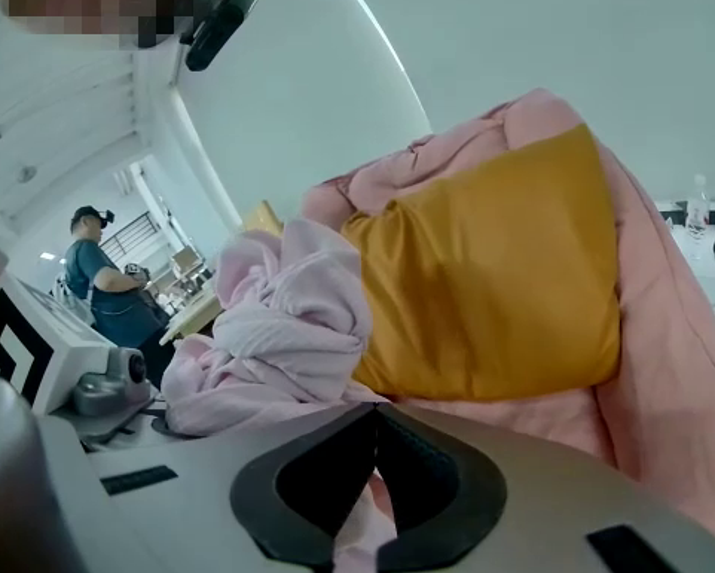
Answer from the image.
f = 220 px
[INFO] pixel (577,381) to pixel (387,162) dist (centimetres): 54.6
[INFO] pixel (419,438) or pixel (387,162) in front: pixel (419,438)
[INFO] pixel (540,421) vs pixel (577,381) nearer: pixel (577,381)
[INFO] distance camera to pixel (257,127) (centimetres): 107.1
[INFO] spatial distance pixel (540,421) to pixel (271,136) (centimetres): 149.3
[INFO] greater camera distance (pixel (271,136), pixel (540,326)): pixel (271,136)
